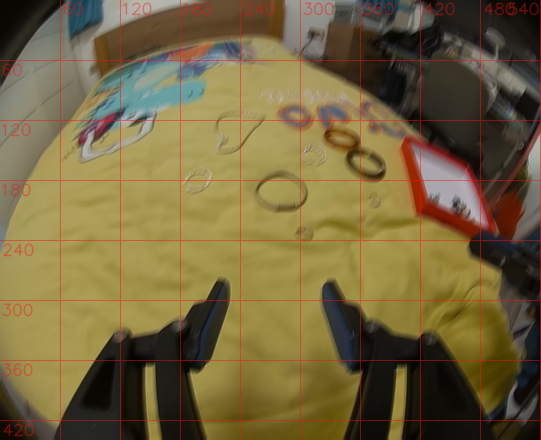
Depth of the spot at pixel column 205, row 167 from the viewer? About 29.9cm.
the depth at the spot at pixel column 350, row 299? About 19.7cm.
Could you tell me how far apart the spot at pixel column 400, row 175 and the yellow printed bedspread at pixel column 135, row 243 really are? About 44.3cm.
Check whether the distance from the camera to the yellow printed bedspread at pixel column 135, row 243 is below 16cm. No.
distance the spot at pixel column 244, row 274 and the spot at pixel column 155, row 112 About 50.4cm.
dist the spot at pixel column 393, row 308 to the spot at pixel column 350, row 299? About 5.5cm.
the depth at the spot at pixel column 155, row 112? About 42.1cm.
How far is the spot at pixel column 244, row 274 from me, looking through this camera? About 21.2cm.
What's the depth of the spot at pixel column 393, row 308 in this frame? About 19.2cm.
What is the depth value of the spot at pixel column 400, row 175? About 33.0cm.
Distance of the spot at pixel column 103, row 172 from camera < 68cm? Yes.
